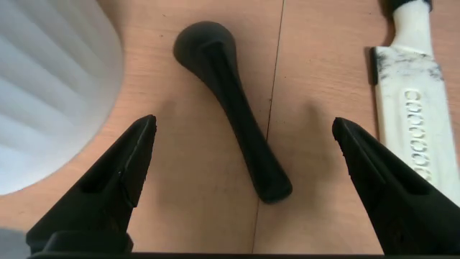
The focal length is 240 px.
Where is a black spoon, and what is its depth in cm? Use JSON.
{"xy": [230, 107], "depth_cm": 15.6}
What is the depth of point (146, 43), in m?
0.182
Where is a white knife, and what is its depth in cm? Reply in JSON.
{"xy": [410, 101], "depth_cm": 16.2}
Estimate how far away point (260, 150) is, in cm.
14.9
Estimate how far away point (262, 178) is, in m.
0.145
